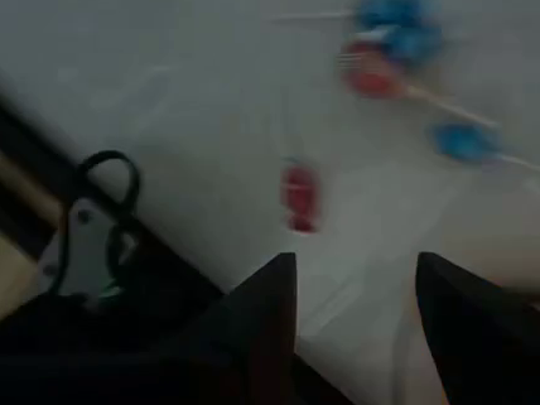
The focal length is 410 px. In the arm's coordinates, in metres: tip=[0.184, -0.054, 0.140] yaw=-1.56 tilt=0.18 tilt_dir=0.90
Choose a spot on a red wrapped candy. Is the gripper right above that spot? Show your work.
Red wrapped candy: pixel (299, 198)
Where the gripper would land: (374, 178)
Offset right in the image: about -0.048 m
Offset up in the image: about -0.014 m
Image right, in the arm's axes = (cos(yaw), sin(yaw)) = (cos(-1.56), sin(-1.56)) = (0.011, -1.000)
Image up, in the arm's axes = (-sin(yaw), cos(yaw)) = (1.000, 0.011)
Move = offset right * image right + offset up * image up = -0.048 * (0.011, -1.000) + (-0.014) * (1.000, 0.011) = (-0.015, 0.048) m
Goal = tip + move = (0.184, -0.054) + (-0.015, 0.048) = (0.169, -0.006) m
Length of the move = sqrt((-0.015)^2 + 0.048^2) = 0.050 m
Lined up (within 0.02 m)? 0.050 >= 0.02, so no
